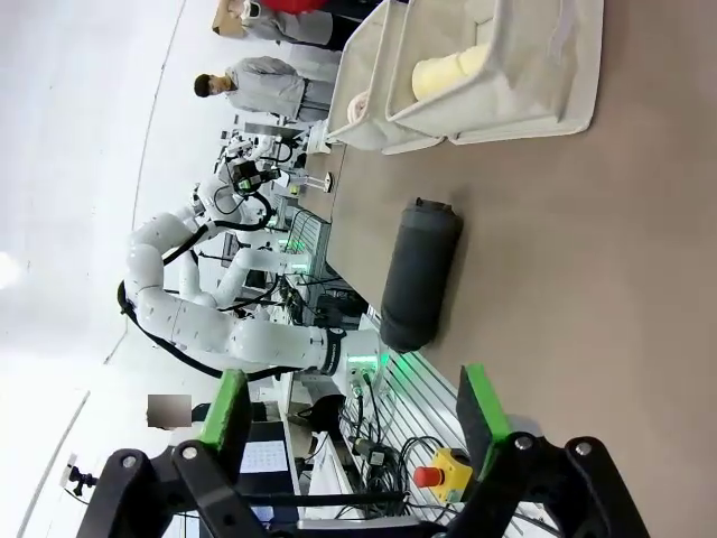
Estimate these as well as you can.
**Edge to edge, how wide is the grey towel at (420,275)?**
8 centimeters.

**What's your best estimate of how long the grey towel at (420,275) is?**
21 centimeters.

**which is deeper the basket at (527,70) or the grey towel at (420,275)**
The grey towel.

**In three-dimensional space, how far apart are the basket at (527,70) and the grey towel at (420,275)?**
29 centimeters.

